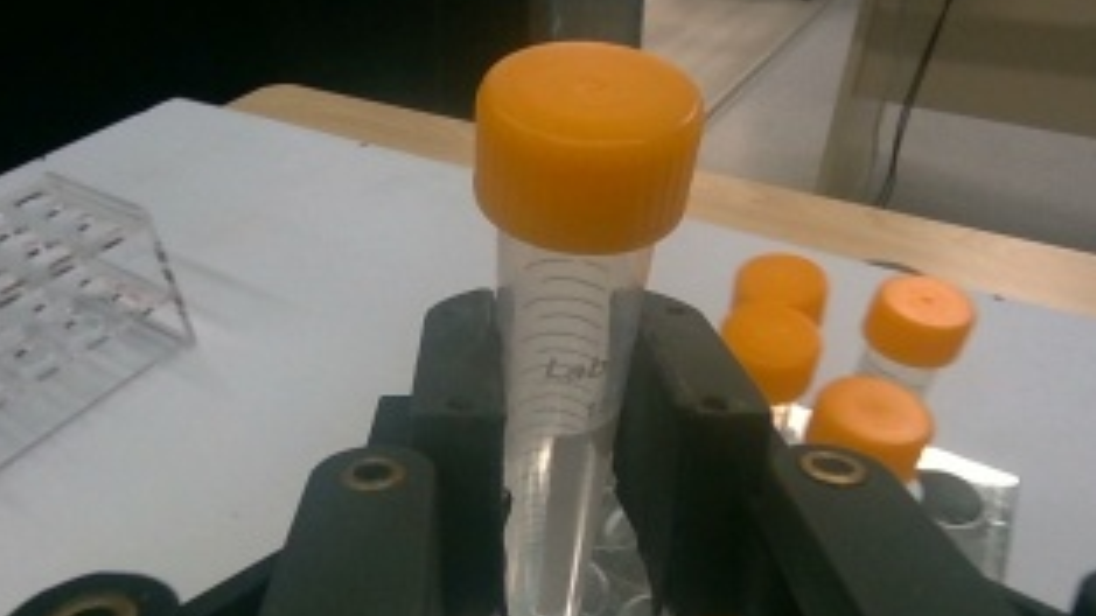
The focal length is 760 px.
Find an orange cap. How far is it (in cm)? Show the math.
Pixel: (919, 320)
Edge pixels: (898, 362), (938, 280)
Size in the image = sqrt((938 - 898)^2 + (362 - 280)^2) = 91 px
True size: about 2.1 cm
Distance from the camera = focal length * true size / size in the image = 760 * 2.1 / 91 = 17.5 cm
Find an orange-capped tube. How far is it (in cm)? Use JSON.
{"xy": [866, 418], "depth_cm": 13.7}
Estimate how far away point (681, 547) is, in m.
0.080
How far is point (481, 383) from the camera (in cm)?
8.2
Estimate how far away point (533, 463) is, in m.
0.092
